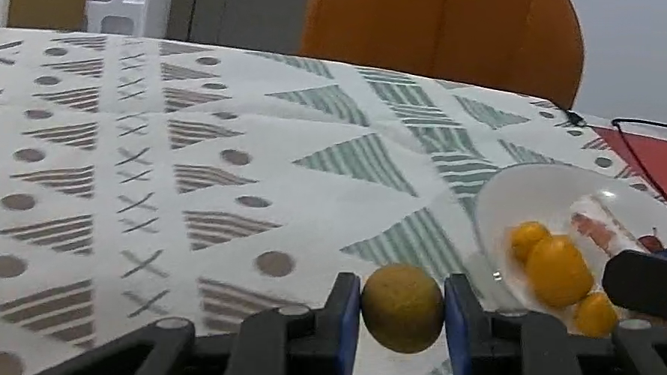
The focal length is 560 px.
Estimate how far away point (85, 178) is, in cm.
26.0
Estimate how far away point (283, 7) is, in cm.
164.0
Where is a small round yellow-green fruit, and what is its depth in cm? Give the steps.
Pixel: (401, 298)
Edges: (402, 264), (402, 352)
Span in pixels = 352 - 264 = 88 px
True span ≈ 2.2 cm
Depth = focal length * true span / span in pixels = 560 * 2.2 / 88 = 14.0 cm
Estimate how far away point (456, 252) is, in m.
0.31
